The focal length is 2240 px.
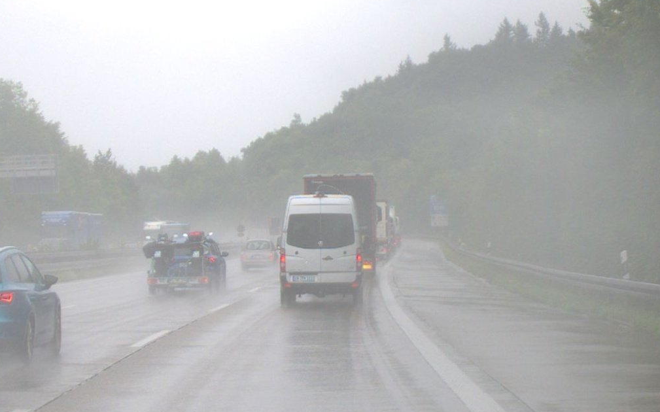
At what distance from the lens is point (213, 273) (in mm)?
62065

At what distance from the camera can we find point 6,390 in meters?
24.7

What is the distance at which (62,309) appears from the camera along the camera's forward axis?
24.8 meters

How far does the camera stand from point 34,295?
81.6ft

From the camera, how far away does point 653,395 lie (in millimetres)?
23360

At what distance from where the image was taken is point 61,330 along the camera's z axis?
24.7 meters

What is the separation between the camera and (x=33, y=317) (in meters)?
25.1

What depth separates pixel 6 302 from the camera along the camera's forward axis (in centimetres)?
2488
